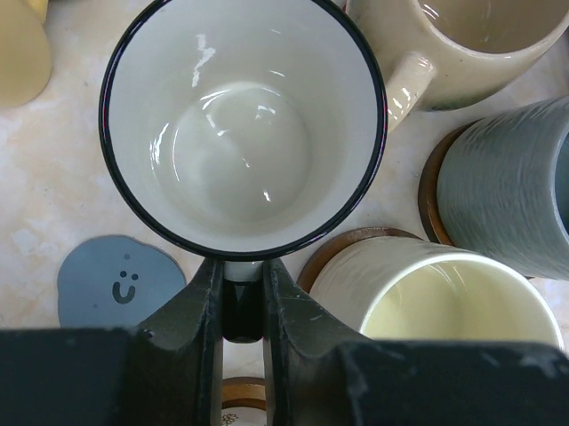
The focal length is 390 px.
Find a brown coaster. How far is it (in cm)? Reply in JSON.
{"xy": [359, 234], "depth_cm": 25.1}
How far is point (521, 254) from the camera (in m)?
0.191
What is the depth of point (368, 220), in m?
0.254
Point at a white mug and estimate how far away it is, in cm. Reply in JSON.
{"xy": [409, 288], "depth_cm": 25.0}
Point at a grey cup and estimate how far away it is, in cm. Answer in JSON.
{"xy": [527, 172], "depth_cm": 17.2}
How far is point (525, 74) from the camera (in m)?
0.261
